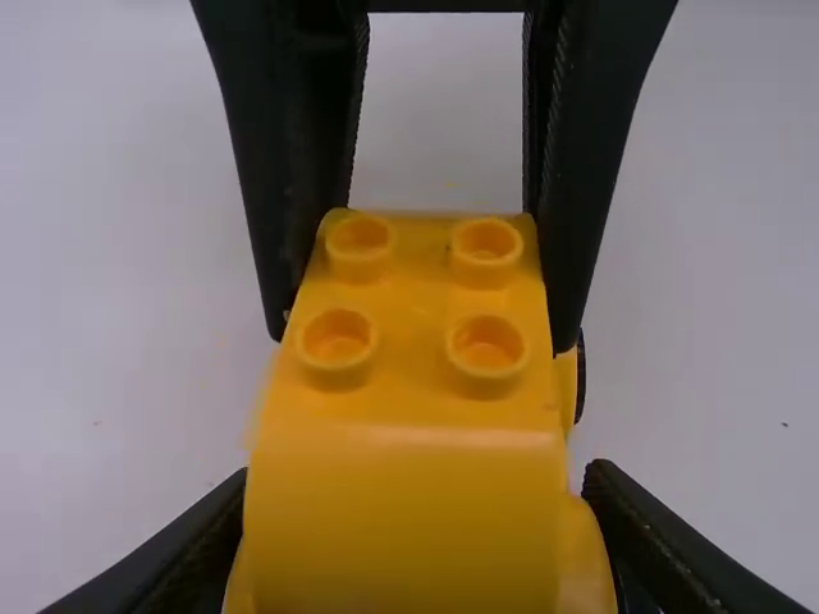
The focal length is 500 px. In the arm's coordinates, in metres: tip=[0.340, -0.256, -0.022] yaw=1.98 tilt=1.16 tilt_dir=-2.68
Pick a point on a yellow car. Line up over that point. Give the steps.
Yellow car: at (403, 511)
Where the gripper would land: (423, 493)
Gap right in the picture ≈ 0.003 m
Gap up in the picture ≈ -0.016 m
Picture right, in the arm's axes = (cos(yaw), sin(yaw)) = (cos(1.98), sin(1.98)) = (-0.398, 0.917)
Picture up, in the arm's axes = (-sin(yaw), cos(yaw)) = (-0.917, -0.398)
Move = gap right × picture right + gap up × picture up = 0.003 × (-0.398, 0.917) + (-0.016) × (-0.917, -0.398) = (0.013, 0.009) m
Goal = tip + move = (0.340, -0.256) + (0.013, 0.009) = (0.353, -0.247) m
Distance to move = √(0.013² + 0.009²) = 0.016 m
Lined up before moving (within 0.02 m)? 0.016 < 0.02, so yes
